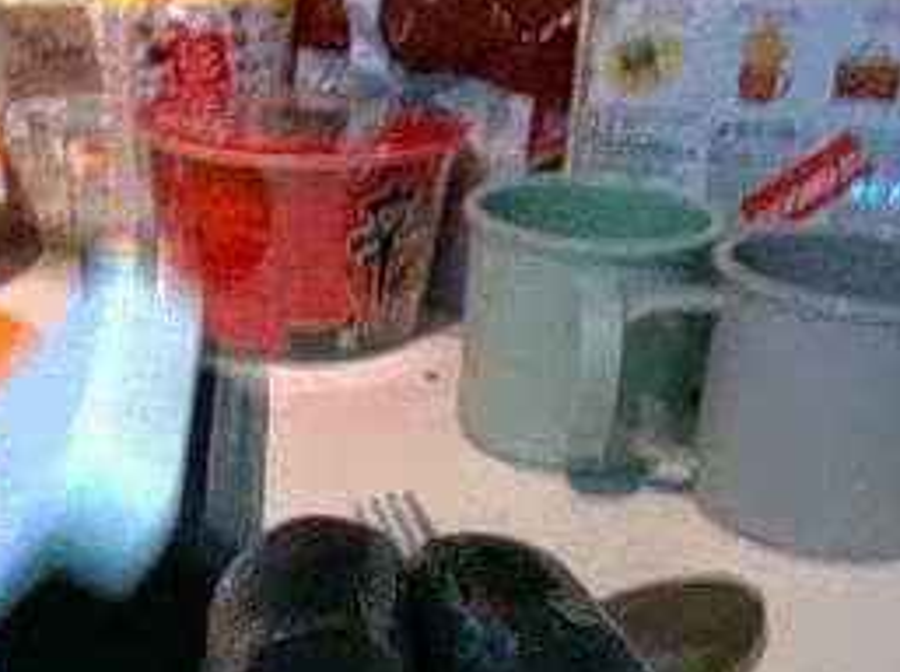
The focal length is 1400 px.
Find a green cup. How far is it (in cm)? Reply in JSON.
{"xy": [583, 334], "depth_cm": 40.9}
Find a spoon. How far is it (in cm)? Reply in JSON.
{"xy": [698, 628], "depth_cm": 35.7}
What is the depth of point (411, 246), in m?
0.535
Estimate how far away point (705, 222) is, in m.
0.456
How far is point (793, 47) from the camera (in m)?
0.446
